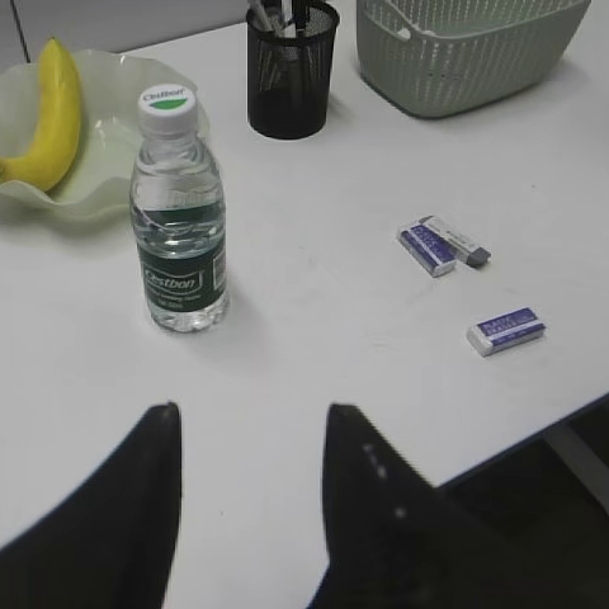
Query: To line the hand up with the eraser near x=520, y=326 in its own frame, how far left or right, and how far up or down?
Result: You'd move 7.4 inches to the right and 4.2 inches down.
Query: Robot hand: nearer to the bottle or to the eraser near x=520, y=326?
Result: It's the bottle that's closer.
